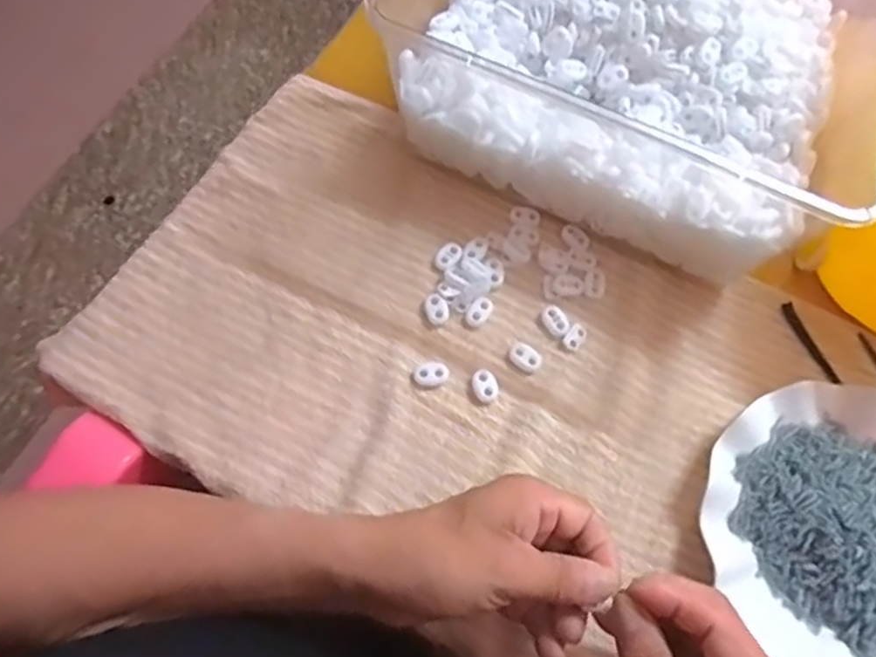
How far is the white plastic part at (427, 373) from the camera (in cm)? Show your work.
Endpoints: (410, 375), (449, 375)
Real size ≈ 2.5 cm
Apparent size = 449 - 410 = 39 px
Focal length ≈ 660 px
Depth = focal length * real size / apparent size = 660 * 2.5 / 39 = 42.3 cm
